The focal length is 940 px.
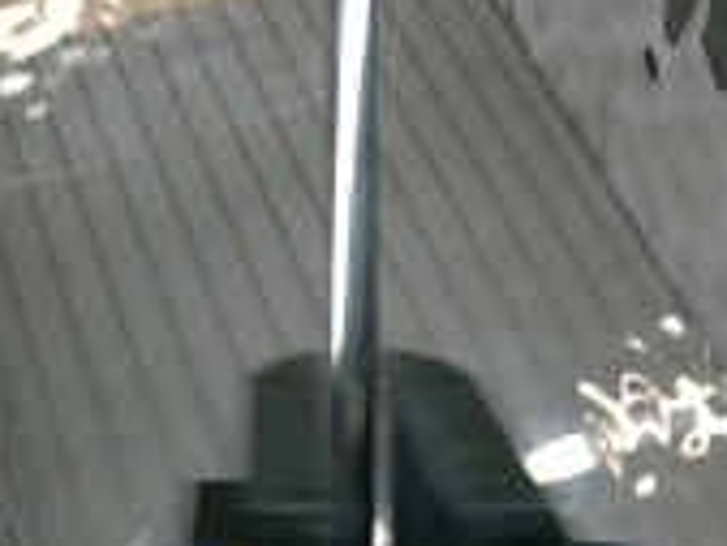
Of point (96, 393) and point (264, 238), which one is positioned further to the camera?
point (264, 238)

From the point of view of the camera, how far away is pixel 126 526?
17.7 centimetres

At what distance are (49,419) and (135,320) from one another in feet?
0.093

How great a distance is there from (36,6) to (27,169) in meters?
0.051

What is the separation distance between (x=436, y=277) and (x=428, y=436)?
128 mm

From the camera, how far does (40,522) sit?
6.89 inches

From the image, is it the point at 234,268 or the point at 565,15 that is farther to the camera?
the point at 565,15

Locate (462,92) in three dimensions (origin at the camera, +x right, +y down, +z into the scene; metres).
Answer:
(0.024, -0.045, 0.242)

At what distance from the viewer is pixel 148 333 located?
19.9 cm

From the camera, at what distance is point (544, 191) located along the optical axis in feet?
0.752

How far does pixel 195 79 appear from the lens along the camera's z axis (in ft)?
0.771

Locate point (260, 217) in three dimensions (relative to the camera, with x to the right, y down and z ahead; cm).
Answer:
(-2.4, -1.3, 21.7)

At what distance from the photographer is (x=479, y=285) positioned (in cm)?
21.5

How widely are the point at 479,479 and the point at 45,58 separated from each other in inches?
7.52

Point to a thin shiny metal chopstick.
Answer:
(354, 109)

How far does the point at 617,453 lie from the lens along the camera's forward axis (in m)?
0.198

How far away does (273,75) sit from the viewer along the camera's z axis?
239 millimetres

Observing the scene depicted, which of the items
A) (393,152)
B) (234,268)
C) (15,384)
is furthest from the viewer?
(393,152)
